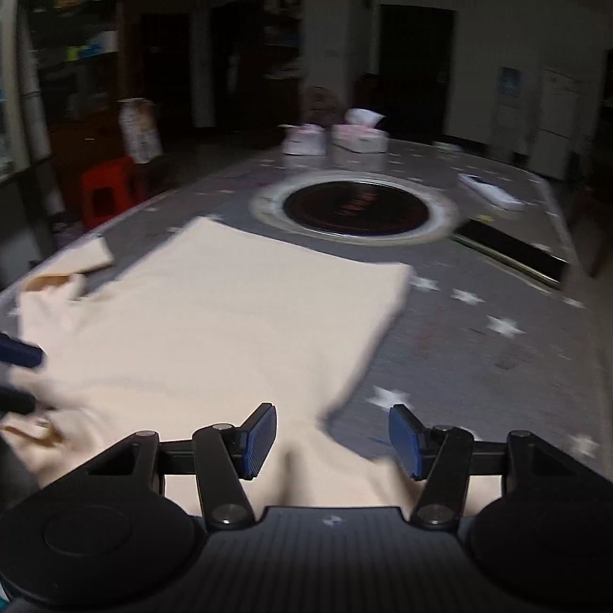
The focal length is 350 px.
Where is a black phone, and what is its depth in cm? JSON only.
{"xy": [540, 264], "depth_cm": 38.3}
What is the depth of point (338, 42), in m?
3.103
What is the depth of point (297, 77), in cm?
341.5
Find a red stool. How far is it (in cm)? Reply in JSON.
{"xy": [110, 188], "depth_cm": 158.3}
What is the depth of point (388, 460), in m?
0.200
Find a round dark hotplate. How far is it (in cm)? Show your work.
Position in the image: (341, 207)
Edge pixels: (284, 202), (429, 215)
Size in the image = sqrt((429 - 284)^2 + (215 - 202)^2) = 146 px
True size ≈ 22.4 cm
Depth = focal length * true size / size in the image = 350 * 22.4 / 146 = 53.7 cm
